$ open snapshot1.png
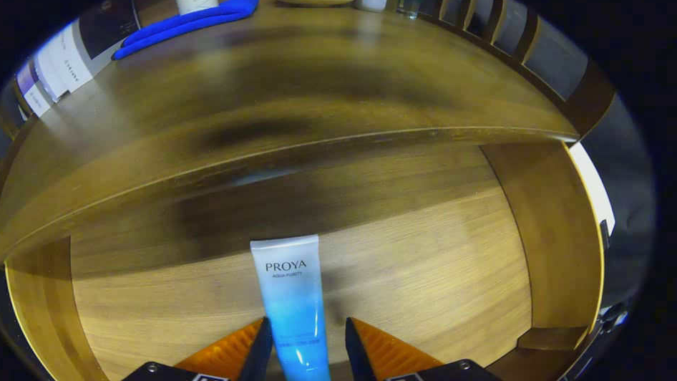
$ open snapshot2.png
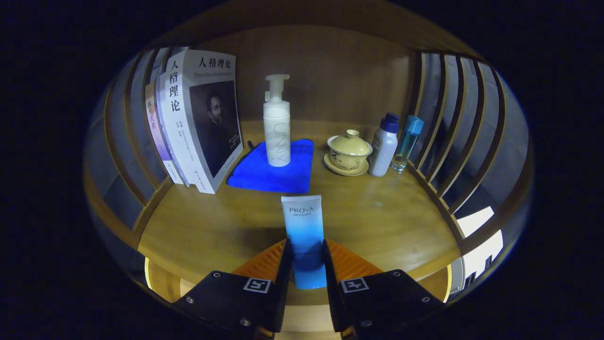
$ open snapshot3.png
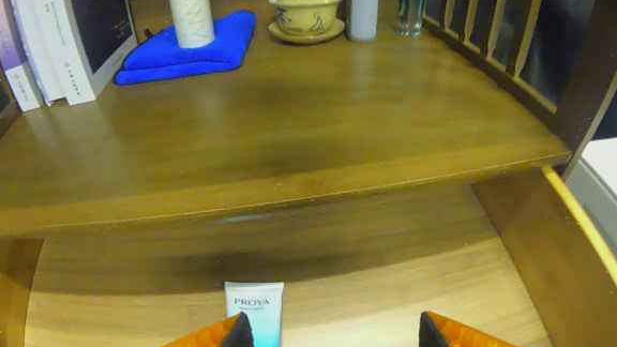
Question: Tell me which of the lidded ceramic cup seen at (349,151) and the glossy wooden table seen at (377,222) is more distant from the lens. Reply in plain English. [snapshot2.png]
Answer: The lidded ceramic cup is the farther one.

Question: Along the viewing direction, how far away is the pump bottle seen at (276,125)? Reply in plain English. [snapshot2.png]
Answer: It's roughly 21.5 cm from the lens.

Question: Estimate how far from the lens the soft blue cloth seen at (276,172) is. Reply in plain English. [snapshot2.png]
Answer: Approximately 24.5 cm.

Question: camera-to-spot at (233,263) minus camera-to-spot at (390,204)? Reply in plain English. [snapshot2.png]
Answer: Roughly -8.5 cm.

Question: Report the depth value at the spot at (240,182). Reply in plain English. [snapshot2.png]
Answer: Its depth is about 23.4 cm.

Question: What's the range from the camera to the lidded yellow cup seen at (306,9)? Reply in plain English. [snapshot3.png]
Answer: About 32.3 cm from the camera.

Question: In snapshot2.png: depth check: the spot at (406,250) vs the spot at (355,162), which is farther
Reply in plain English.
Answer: It would be the spot at (355,162).

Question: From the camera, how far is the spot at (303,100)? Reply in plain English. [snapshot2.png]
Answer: It's roughly 28.2 cm from the lens.

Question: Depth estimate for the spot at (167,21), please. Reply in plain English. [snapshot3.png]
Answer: About 40.5 cm.

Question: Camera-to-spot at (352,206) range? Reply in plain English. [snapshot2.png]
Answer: The spot at (352,206) sits about 21.9 cm away.

